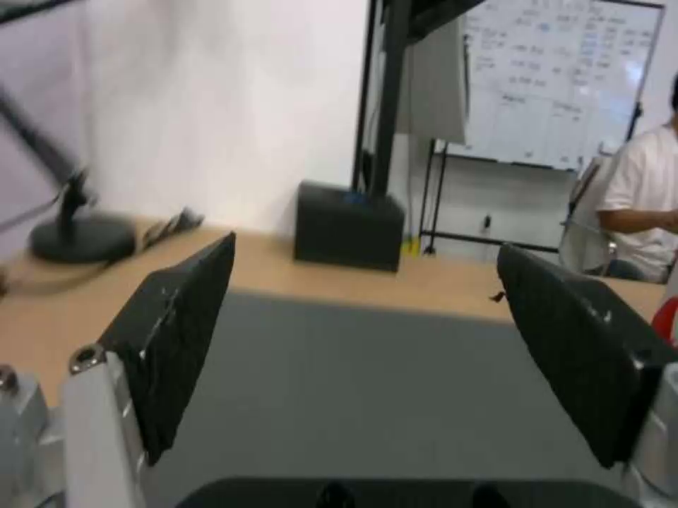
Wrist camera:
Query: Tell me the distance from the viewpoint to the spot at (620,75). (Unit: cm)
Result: 274 cm.
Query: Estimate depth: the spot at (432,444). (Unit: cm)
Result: 32 cm.
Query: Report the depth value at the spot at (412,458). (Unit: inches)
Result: 12 in.
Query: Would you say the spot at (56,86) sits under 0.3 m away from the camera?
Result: No.
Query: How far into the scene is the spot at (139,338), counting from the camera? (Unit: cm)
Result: 8 cm.
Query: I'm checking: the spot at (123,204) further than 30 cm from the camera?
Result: Yes.
